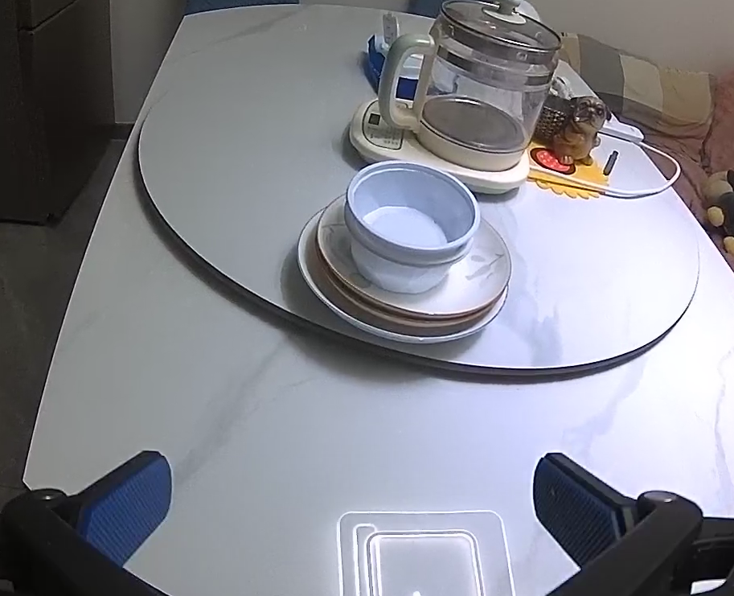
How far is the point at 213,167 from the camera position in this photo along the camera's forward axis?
0.702 m

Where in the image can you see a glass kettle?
[482, 87]

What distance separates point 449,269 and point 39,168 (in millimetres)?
1490

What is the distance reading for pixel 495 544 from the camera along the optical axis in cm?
43.7

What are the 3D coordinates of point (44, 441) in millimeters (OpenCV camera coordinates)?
(-261, 115, 432)

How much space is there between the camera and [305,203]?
2.218 ft

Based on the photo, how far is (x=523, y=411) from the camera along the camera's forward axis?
53.8 cm

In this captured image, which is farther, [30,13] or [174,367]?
[30,13]

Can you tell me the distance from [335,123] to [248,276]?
0.342 metres

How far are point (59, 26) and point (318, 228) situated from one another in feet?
4.476

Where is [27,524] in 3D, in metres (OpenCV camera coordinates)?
(-0.053, 0.035, 0.079)

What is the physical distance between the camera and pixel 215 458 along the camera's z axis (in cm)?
45.2

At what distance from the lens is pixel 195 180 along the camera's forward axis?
0.677 meters

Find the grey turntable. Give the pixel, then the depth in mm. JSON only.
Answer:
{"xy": [226, 168], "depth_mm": 706}

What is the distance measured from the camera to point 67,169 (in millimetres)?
1717

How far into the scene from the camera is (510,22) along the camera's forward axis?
635mm

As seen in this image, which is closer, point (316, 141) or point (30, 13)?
point (316, 141)

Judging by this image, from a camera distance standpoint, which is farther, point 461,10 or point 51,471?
point 461,10

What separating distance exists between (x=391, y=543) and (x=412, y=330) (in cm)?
17.8
